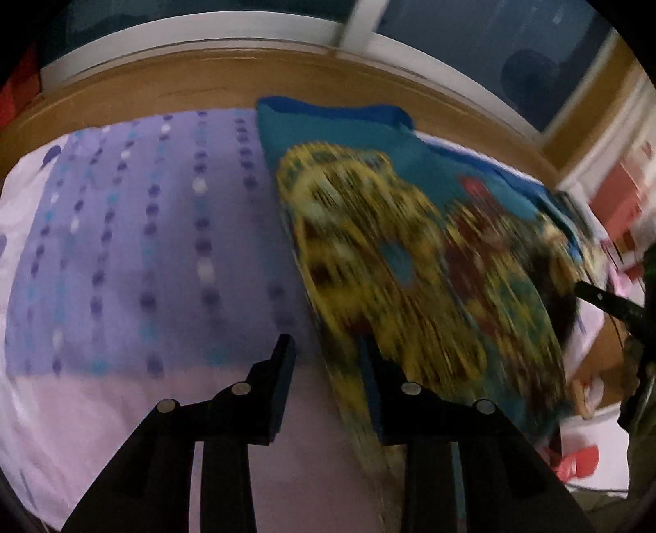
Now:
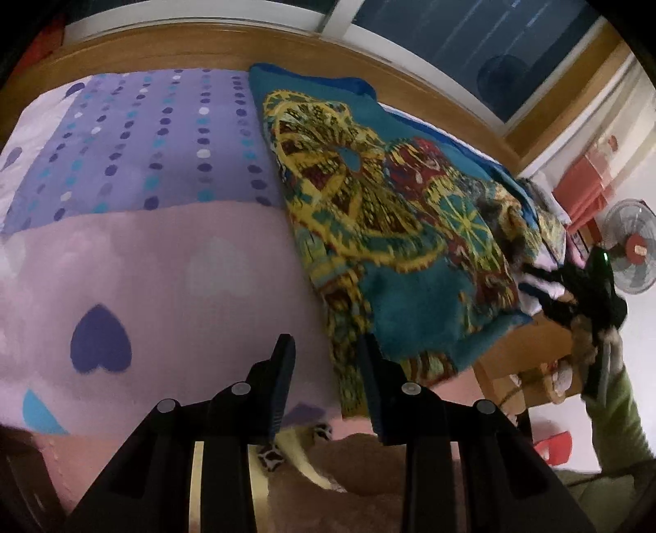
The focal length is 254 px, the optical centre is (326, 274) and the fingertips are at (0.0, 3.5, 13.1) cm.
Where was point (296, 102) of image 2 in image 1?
[321, 166]
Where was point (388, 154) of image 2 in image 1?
[443, 234]
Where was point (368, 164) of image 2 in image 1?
[423, 264]
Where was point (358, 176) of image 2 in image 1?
[412, 295]
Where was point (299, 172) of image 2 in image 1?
[338, 326]
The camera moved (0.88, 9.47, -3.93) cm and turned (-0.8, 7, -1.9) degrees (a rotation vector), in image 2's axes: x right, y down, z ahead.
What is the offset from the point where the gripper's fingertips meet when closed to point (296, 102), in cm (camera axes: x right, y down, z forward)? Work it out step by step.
In image 1: (321, 166)
Lens distortion: too large to triangulate
Depth by eye ~ 21.7 cm
Right of the camera ~ -3.2 cm
Down from the camera ~ -17.9 cm
From the fingertips = (right, down, depth) - fingertips = (-3.2, -17.9, 21.7) - (0.0, 3.5, 13.1) = (-3.2, -21.4, 8.6) cm
Would closing now pinch that exact spot? no
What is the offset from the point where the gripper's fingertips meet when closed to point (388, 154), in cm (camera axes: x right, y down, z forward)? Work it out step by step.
In image 1: (443, 234)
Lens distortion: too large to triangulate
Depth by eye ~ 23.9 cm
Right of the camera ~ 6.4 cm
Down from the camera ~ -12.6 cm
From the fingertips = (right, down, depth) - fingertips = (6.4, -12.6, 23.9) - (0.0, 3.5, 13.1) = (6.4, -16.1, 10.8) cm
Would closing now pinch that exact spot? no
